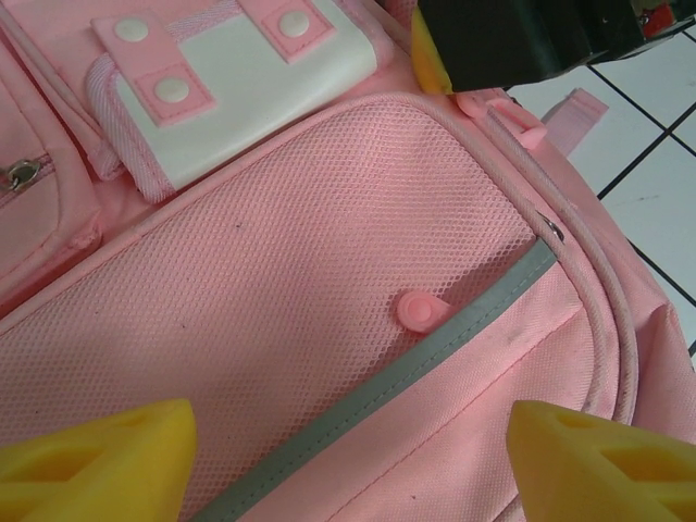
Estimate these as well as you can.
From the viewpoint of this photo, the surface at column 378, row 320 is 0.14 meters away.
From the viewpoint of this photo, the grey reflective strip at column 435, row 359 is 0.13 meters away.
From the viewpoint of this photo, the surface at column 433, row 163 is 0.17 meters away.
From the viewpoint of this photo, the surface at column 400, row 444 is 0.13 meters away.
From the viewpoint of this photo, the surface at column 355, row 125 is 0.16 meters away.
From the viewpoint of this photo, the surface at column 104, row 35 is 0.17 meters away.
